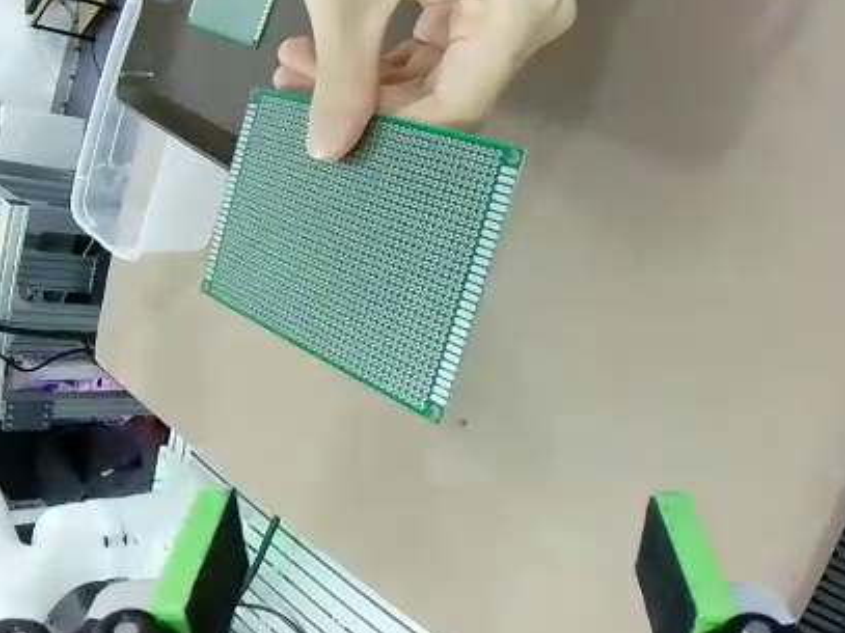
Query: Suppose the robot wants the brown tray near 192,79 to leave its view as fast as possible. Should it rotate the camera right or left?
Options: right | left
Result: right
Query: With col = 1 - int(2 * x / width), which index would the brown tray near 192,79 get, column 0 or column 1?
Options: column 0 | column 1
Result: column 1
